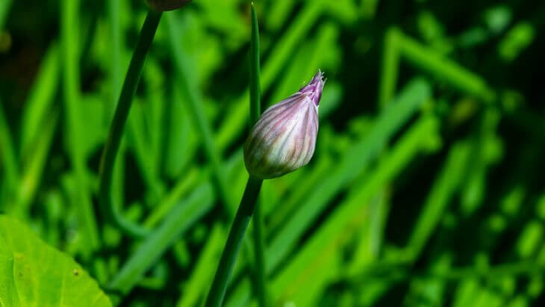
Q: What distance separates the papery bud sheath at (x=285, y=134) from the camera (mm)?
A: 194
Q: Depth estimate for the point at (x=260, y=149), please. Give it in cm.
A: 19.4
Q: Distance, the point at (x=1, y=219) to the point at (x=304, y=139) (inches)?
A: 3.1
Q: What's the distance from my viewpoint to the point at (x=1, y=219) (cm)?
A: 23.8
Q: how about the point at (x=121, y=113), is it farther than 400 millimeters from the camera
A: no
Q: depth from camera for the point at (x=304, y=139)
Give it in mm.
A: 195
